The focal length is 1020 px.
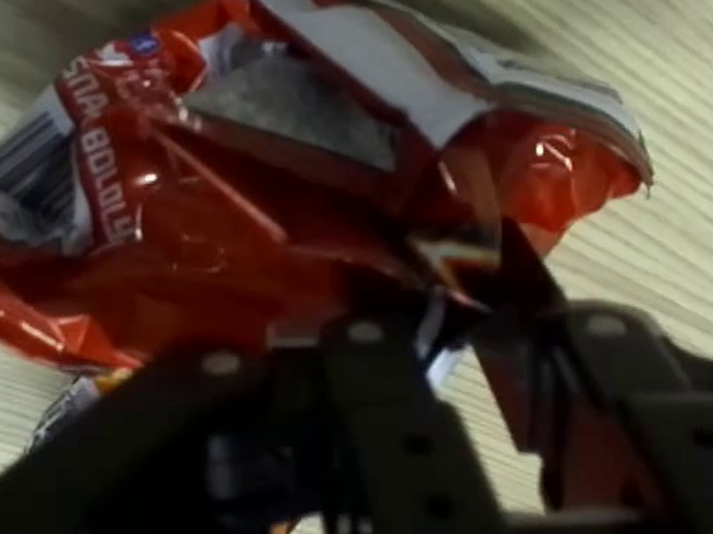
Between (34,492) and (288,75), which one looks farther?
(288,75)

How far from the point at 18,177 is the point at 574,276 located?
6.52 inches

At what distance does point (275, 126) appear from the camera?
159 mm

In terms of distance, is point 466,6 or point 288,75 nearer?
point 288,75

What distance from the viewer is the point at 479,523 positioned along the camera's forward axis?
88mm

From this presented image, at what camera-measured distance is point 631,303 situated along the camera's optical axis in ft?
0.977

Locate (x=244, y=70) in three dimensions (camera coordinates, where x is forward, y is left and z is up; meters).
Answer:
(0.163, 0.018, 0.032)

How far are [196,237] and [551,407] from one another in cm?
5.7

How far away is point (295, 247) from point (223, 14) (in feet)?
0.146

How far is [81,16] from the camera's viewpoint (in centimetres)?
19.7

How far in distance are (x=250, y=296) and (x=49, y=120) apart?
4.8 cm

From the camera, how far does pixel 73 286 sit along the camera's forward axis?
156 mm

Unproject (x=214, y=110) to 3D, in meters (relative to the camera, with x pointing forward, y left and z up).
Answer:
(0.159, 0.023, 0.025)

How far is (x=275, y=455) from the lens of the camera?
0.391 ft

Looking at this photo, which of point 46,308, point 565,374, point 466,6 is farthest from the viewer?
point 466,6

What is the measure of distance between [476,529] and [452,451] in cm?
1.1

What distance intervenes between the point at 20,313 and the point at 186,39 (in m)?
0.052

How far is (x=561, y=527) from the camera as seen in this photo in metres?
0.099

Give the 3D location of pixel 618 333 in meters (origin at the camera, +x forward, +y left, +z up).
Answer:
(0.128, -0.031, -0.008)

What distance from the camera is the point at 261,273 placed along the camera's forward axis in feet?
0.500

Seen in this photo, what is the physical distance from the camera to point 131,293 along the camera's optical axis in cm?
15.4

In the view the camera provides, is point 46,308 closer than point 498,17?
Yes

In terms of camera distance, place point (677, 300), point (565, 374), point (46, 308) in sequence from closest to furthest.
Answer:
point (565, 374) → point (46, 308) → point (677, 300)
